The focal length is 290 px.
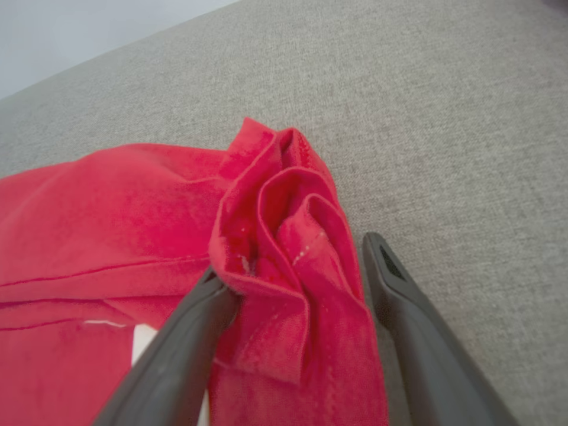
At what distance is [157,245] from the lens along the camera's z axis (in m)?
0.117

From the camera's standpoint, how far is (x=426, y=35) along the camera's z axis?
153 mm

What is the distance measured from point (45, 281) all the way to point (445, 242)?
0.505 feet

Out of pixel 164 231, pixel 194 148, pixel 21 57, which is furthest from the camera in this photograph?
pixel 21 57

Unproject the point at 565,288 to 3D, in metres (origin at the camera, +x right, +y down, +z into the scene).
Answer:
(0.082, 0.022, 0.073)

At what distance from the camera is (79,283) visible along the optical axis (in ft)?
0.388

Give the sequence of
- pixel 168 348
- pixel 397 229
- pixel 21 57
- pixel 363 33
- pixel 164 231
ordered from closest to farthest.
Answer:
pixel 168 348
pixel 397 229
pixel 164 231
pixel 363 33
pixel 21 57

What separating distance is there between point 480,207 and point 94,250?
148 millimetres

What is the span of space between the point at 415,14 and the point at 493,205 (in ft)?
0.448

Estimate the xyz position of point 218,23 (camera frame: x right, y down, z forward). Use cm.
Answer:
(-5.6, -16.3, 26.6)

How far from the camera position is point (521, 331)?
72 millimetres

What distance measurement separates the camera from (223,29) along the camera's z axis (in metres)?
0.246

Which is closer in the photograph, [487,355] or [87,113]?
[487,355]

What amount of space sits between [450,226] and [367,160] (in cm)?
4.2

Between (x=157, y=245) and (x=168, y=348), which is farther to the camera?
(x=157, y=245)

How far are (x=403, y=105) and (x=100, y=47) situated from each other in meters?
0.574

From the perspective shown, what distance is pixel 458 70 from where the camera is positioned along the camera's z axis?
5.11 inches

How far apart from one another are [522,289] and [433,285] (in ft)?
0.083

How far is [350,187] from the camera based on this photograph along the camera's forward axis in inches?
4.44

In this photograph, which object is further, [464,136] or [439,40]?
[439,40]

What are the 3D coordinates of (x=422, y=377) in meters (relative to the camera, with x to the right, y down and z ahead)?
(0.030, 0.036, 0.058)

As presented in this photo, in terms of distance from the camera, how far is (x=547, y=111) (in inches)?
4.09

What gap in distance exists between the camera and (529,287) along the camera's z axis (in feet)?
0.249
